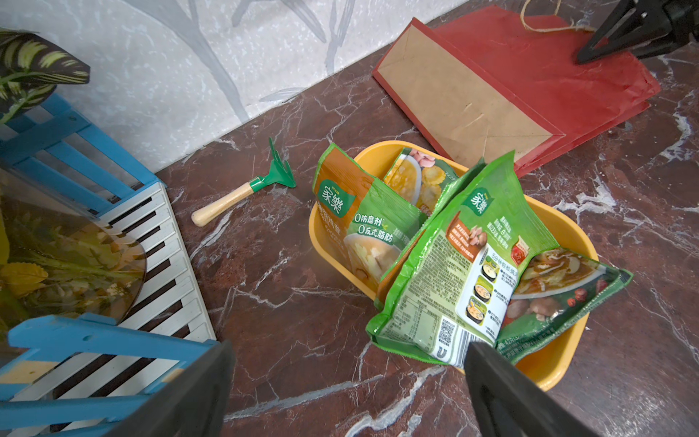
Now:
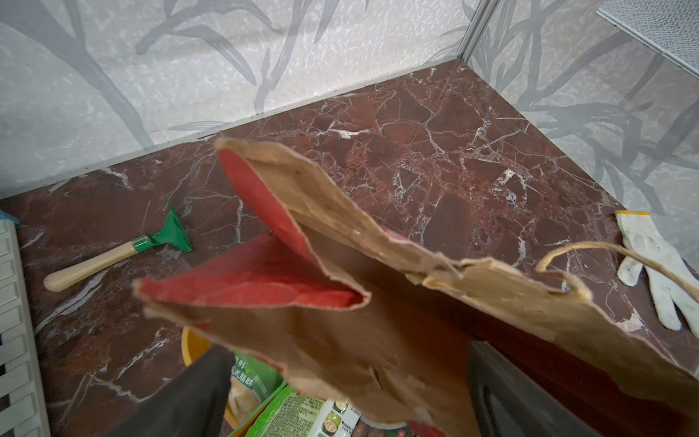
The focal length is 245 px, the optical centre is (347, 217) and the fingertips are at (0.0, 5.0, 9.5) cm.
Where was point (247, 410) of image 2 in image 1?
[389, 266]
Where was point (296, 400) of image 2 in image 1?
[444, 245]
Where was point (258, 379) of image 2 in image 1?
[398, 232]
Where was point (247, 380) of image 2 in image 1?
[386, 236]
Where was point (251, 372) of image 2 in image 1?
[389, 227]
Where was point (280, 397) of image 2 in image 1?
[428, 235]
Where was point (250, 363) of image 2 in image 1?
[387, 217]
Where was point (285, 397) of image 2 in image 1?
[435, 235]
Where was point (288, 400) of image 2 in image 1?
[438, 241]
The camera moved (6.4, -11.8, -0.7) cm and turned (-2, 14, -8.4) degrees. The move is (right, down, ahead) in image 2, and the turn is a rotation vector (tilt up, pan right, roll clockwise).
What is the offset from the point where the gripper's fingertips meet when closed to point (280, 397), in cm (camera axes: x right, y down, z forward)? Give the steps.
Same point in image 1: (428, 235)
Lens distortion: small
Without the rotation = (428, 235) rotated by (2, -14, 8.4) degrees = (363, 233)
Disparity in y = 233 - 397 = -164 px
Pixels from centre = 233 - 217 = 16 px
Depth = (focal length * move down - pixels from centre * move ahead) / disparity = (245 * (-11.8) - 16 * (-0.7)) / (-164) = (-2891 - (-11.2)) / (-164) = -2879.8 / (-164) = 17.6 cm
Right of the camera: about -4.8 cm
Down from the camera: about 12.1 cm
From the fingertips = (right, down, depth) - fingertips = (-4.8, 12.1, 17.6) - (0.0, 5.0, 9.5) = (-4.8, 7.1, 8.1) cm
Would the fingertips close on that exact spot? no
